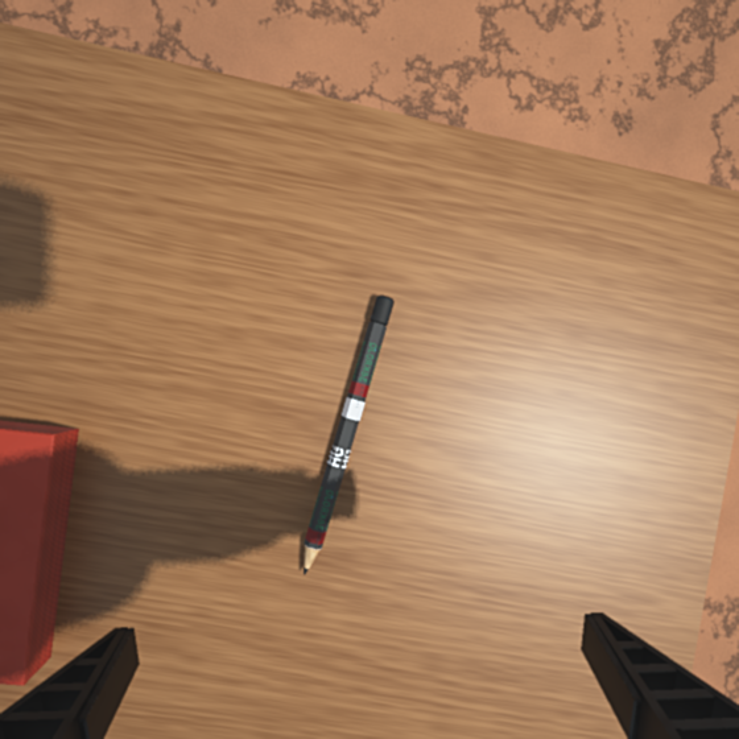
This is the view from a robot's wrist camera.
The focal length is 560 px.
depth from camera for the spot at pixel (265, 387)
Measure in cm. 23.3 cm.
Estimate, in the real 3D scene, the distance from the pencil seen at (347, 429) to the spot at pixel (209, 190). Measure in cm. 11.5 cm.
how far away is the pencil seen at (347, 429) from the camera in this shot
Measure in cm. 22.8 cm.
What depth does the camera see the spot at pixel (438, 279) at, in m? 0.239 m.
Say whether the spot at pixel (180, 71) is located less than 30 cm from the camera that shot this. Yes.
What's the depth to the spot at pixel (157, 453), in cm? 23.0 cm.
